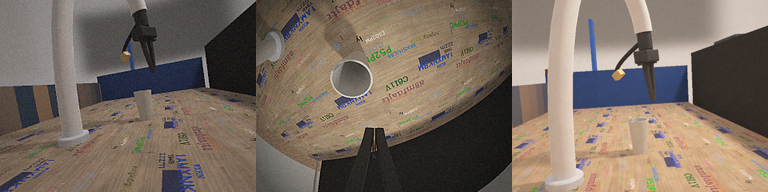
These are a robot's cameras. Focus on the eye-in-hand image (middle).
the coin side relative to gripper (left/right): left
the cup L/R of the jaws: left
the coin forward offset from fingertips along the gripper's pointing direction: 15.4 centimetres
